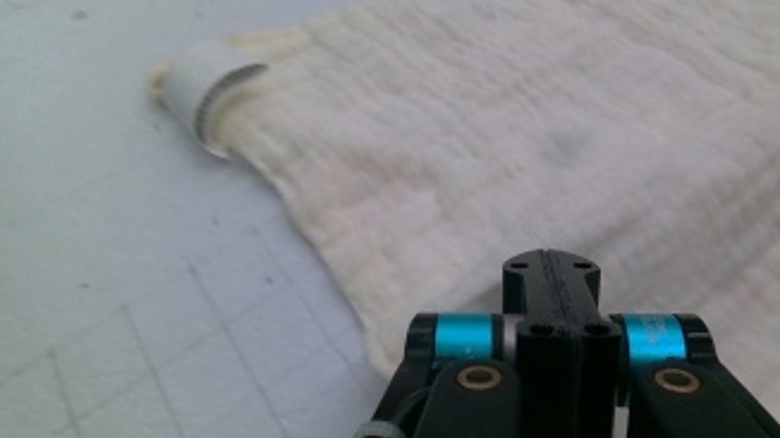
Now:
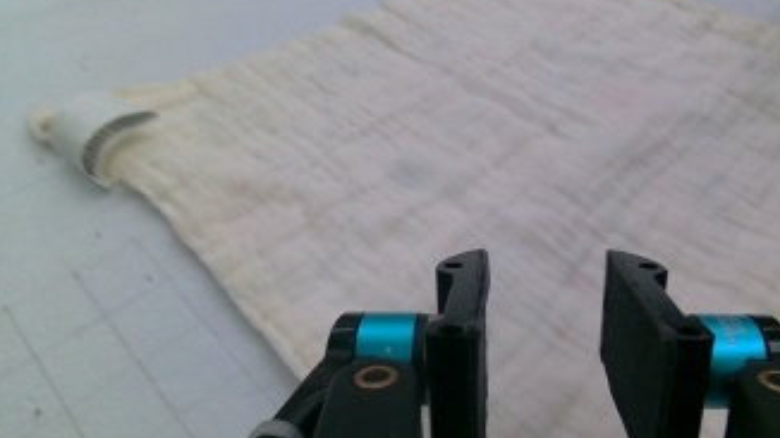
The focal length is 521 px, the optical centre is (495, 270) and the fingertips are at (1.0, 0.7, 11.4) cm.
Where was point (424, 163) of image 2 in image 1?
[584, 136]
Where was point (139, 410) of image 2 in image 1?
out of view
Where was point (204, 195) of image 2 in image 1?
[321, 169]
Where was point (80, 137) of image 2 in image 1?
[192, 98]
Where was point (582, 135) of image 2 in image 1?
out of view
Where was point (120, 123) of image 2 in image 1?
[230, 79]
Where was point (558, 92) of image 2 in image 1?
[751, 39]
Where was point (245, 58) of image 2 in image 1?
out of view
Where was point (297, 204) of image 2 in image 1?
[429, 183]
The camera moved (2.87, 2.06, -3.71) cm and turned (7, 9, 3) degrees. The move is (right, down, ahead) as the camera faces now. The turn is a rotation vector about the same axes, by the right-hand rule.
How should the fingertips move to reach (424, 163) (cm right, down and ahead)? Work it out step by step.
In image 1: (584, 136)
Lens distortion: small
Corrected for the turn = (584, 136) rotated by (-7, -9, -3) degrees = (495, 201)
Shift in x = 495 - 424 = 71 px
Pixels from centre = 495 - 495 = 0 px
Depth = (focal length * move right - pixels from centre * move ahead) / shift = (521 * 2.87 - 0 * (-3.71)) / 71 = (1495.27 - 0) / 71 = 1495.27 / 71 = 21.1 cm
Right of the camera = (x - centre x) * depth / focal length = (424 - 495) * 21.1 / 521 = -2.9 cm
Down from the camera = (y - centre y) * depth / focal length = (163 - 270) * 21.1 / 521 = -4.3 cm
From the fingertips = (right, down, depth) - fingertips = (-2.9, -4.3, 21.1) - (1.0, 0.7, 11.4) = (-3.9, -5.0, 9.7) cm
Would the fingertips close on that exact spot? no
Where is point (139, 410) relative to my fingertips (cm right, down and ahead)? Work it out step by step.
In image 1: out of view, so can't triangulate
Depth: about 14.0 cm
Right of the camera = (x - centre x) * depth / focal length = (139 - 495) * 14.0 / 521 = -9.6 cm
Down from the camera = (y - centre y) * depth / focal length = (410 - 270) * 14.0 / 521 = 3.8 cm
From the fingertips = (right, down, depth) - fingertips = (-9.6, 3.8, 14.0) - (1.0, 0.7, 11.4) = (-10.6, 3.1, 2.6) cm
Would the fingertips close on that exact spot? no
